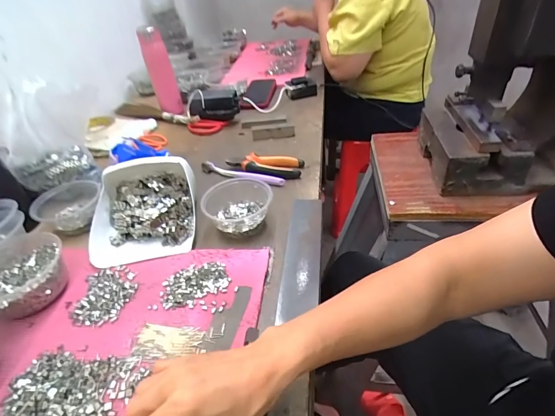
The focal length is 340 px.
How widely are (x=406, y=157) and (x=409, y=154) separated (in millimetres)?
14

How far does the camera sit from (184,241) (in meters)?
0.495

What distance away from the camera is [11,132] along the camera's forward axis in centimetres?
55.5

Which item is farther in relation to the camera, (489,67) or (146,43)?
(146,43)

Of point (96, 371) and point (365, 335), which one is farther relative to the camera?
point (96, 371)

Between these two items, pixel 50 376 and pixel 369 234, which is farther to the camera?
pixel 369 234

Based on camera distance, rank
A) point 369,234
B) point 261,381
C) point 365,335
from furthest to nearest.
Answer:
point 369,234 → point 365,335 → point 261,381

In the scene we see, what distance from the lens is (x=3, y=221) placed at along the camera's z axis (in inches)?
19.58

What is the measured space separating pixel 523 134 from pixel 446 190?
0.151 m

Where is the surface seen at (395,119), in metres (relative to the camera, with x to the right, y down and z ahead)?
(0.408, -0.307, 1.163)

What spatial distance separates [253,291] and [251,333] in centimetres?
6.3

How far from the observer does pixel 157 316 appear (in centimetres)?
40.4

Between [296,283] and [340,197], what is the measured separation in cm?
112.8

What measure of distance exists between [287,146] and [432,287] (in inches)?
17.99

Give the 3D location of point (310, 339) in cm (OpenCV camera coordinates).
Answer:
(2.9, 11.4, 29.0)

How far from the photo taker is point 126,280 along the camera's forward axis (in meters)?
0.450

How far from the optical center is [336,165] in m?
1.858

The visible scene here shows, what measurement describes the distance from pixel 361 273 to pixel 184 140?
1.650 feet

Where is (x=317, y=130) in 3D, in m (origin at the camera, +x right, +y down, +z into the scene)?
(0.092, -0.176, 0.766)

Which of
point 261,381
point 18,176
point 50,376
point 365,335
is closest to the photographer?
point 261,381

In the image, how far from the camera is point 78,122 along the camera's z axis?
673 mm

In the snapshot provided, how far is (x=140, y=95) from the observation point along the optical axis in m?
1.078

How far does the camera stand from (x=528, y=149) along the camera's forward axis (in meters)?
0.542
